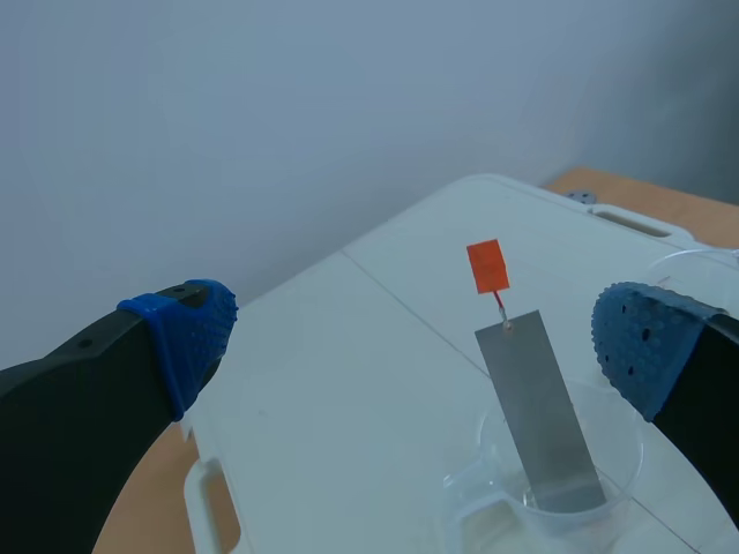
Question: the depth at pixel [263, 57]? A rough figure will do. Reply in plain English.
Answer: Measured from the camera, pixel [263, 57] is 23 in away.

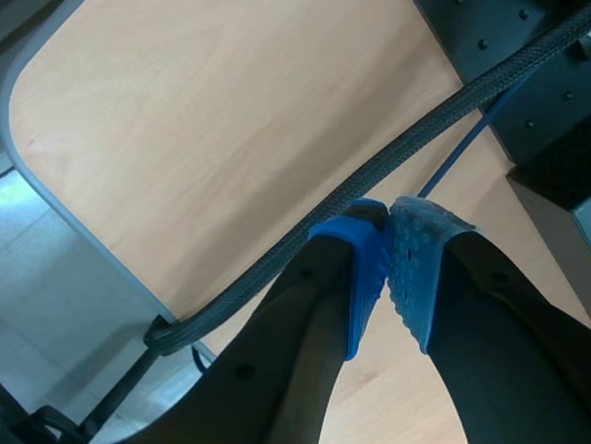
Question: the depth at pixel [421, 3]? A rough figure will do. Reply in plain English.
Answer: Measured from the camera, pixel [421, 3] is 11 in away.

